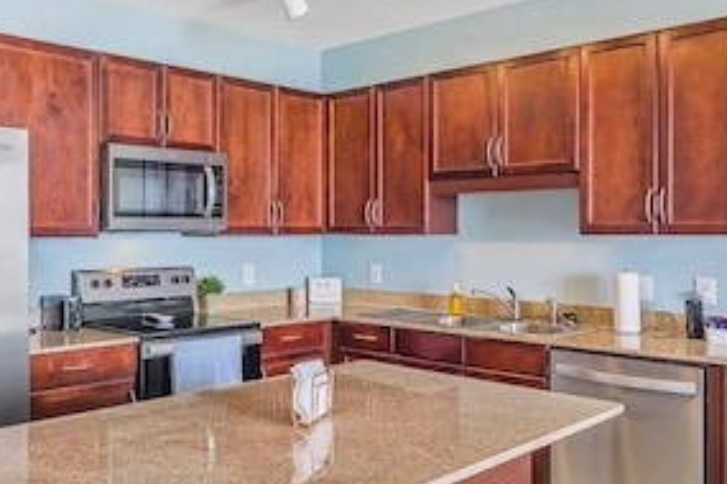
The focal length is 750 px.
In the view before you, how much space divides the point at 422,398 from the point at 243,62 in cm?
303

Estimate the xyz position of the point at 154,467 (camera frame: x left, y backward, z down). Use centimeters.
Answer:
(44, -152, 47)

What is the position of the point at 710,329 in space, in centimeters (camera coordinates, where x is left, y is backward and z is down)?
(-143, -351, 38)

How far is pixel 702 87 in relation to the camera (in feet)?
11.4

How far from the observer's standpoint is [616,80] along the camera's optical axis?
3.69 meters

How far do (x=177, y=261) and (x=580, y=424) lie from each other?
275cm

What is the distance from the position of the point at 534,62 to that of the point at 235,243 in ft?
6.50

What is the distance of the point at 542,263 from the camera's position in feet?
14.0

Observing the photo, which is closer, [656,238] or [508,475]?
[508,475]

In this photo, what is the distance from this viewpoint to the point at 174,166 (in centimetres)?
383

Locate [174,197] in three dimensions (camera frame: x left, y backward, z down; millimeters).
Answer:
(994, -3823, -234)

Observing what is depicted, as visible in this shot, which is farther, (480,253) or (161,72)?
(480,253)

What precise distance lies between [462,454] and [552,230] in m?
2.69

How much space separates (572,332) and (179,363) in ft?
6.27

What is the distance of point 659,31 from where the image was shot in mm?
3578

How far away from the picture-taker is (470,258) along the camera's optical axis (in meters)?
4.53

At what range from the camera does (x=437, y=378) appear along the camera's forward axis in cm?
258

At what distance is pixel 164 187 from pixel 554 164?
193 cm

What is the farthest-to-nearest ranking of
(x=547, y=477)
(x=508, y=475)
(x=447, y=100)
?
(x=447, y=100) > (x=547, y=477) > (x=508, y=475)

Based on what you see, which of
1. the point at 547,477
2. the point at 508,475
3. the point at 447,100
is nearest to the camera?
the point at 508,475

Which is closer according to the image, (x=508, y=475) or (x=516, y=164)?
(x=508, y=475)

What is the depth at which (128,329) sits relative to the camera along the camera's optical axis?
3.47 metres

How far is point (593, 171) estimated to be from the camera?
377 cm
